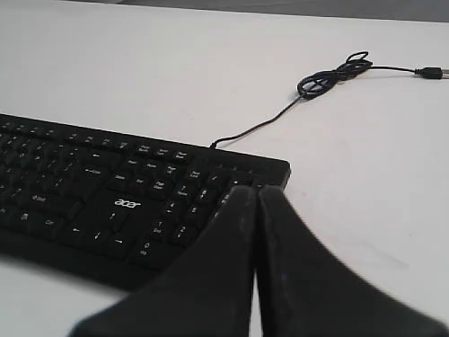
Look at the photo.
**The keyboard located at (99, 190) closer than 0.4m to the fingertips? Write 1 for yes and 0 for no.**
1

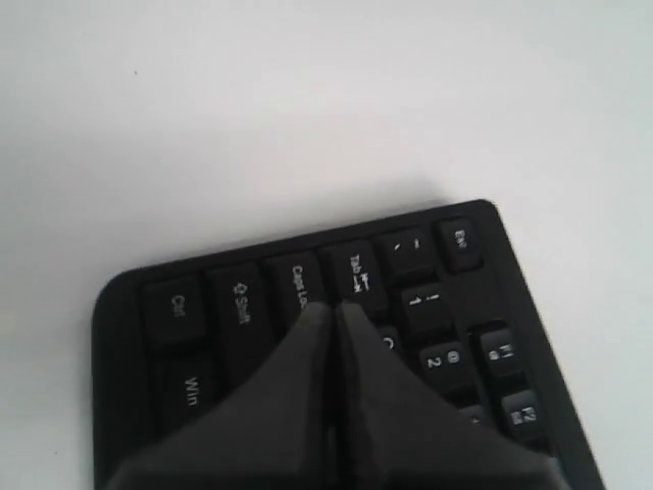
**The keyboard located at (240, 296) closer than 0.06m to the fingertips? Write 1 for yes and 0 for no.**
1

